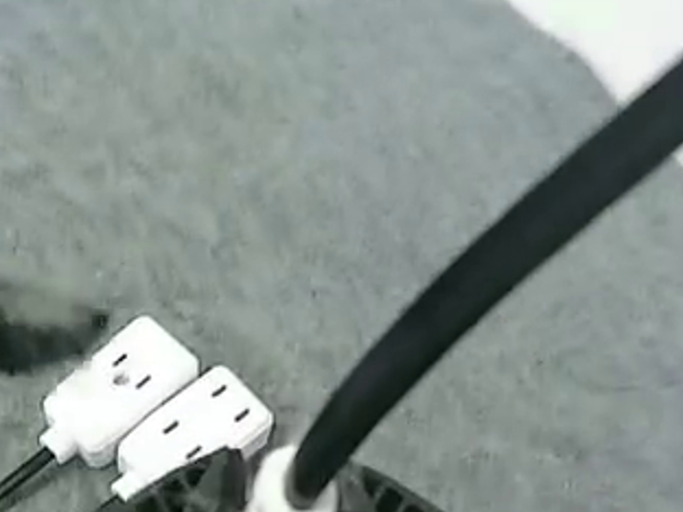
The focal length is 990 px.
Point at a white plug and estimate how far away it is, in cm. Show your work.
Location: (145, 366)
Endpoints: (53, 453), (172, 337)
Span in pixels = √((172 − 53)² + (453 − 337)²) = 166 px
True span ≈ 5.5 cm
Depth = focal length × true span ÷ span in pixels = 990 × 5.5 ÷ 166 = 32.8 cm
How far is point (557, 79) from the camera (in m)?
0.506
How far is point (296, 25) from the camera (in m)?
0.484
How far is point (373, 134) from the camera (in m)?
0.454
